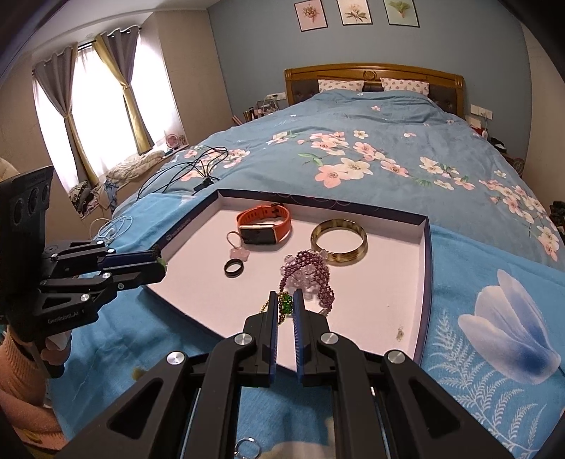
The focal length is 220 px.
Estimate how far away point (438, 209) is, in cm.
35.2
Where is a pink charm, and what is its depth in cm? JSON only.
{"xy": [238, 252], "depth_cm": 23.7}
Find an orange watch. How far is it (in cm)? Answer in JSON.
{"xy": [265, 226], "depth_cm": 23.6}
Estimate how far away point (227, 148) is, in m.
0.979
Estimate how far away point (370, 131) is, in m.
0.737
